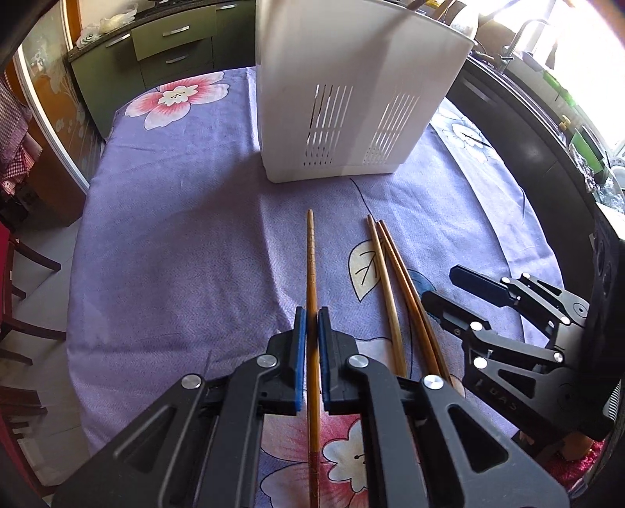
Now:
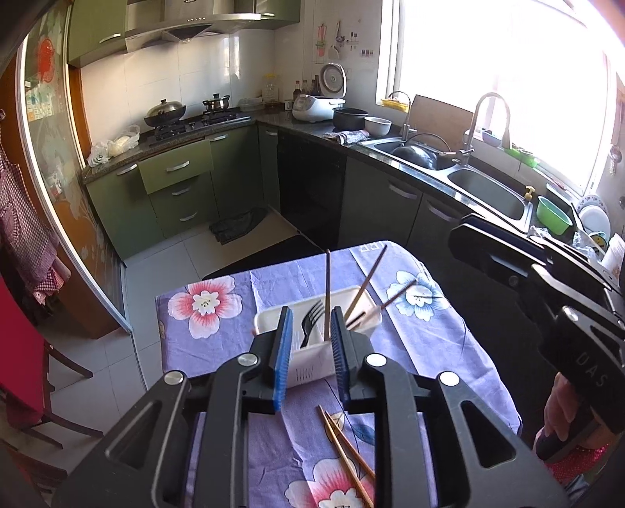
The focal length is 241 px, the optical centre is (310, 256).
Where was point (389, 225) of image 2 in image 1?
hidden
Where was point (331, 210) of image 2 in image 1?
hidden
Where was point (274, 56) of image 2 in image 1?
out of view
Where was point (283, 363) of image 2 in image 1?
on the gripper
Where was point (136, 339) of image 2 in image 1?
hidden
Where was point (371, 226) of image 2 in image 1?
hidden
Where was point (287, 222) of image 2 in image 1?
hidden
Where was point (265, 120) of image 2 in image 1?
out of view
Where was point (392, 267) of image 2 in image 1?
hidden
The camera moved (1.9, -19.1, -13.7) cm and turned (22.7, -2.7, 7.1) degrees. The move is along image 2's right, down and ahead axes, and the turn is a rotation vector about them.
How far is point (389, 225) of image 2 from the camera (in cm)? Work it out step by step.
In image 1: hidden, so can't triangulate
Depth by eye ≈ 97.5 cm
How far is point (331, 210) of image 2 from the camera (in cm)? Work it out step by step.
In image 1: hidden, so can't triangulate
Depth by eye ≈ 127.6 cm
